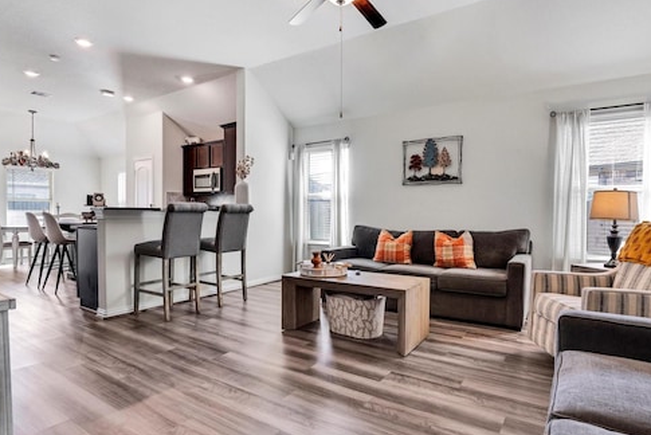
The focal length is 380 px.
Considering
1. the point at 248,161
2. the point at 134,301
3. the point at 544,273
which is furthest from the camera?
the point at 248,161

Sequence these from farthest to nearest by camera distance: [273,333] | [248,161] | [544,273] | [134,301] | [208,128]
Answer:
[208,128] > [248,161] > [134,301] > [273,333] > [544,273]

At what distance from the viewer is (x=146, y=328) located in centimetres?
344

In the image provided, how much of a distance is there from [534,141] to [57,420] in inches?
180

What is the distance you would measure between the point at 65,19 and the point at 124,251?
2450 millimetres

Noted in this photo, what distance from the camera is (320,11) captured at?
145 inches

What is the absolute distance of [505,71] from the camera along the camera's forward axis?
3.97 metres

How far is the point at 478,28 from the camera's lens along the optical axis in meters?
3.66

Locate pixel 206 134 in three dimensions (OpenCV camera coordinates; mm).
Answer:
(-2196, -1538, 7091)

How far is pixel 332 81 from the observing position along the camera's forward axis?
4939 millimetres

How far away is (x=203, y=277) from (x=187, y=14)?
2892 millimetres

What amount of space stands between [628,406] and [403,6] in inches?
140

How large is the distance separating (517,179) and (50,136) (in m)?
9.62

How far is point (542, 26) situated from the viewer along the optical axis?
11.2 feet

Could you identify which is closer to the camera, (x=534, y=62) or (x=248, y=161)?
(x=534, y=62)

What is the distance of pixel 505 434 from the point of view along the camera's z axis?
1.72m

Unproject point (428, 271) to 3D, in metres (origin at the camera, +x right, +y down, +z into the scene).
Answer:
(1.05, 0.54, 3.76)

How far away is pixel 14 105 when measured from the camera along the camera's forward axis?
290 inches

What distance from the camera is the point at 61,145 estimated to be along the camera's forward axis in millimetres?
9125

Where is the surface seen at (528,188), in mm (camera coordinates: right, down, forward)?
(2254, -322, 4058)

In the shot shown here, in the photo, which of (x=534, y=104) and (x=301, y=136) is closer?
(x=534, y=104)

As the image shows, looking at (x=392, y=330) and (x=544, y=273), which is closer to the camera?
(x=544, y=273)

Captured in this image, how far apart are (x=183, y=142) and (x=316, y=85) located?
341 cm
